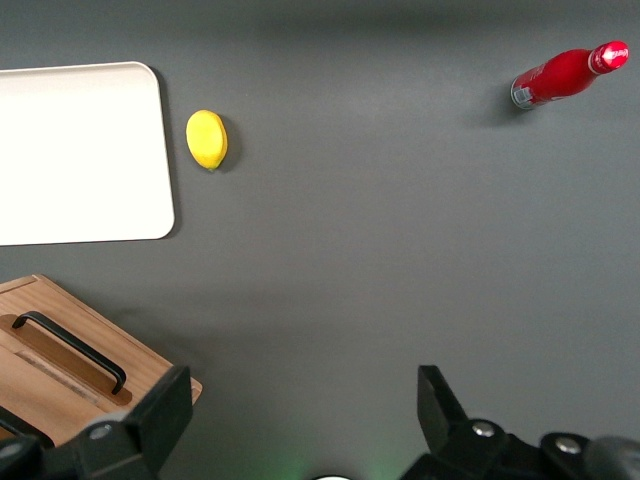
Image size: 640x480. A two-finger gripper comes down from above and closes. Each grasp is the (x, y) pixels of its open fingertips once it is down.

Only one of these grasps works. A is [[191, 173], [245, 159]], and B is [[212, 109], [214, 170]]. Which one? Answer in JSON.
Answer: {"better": "B", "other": "slips"}

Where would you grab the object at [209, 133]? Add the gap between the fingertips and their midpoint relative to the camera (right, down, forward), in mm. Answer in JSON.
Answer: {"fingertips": [[185, 138], [235, 140]], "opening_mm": 77, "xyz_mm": [-174, -154, 587]}

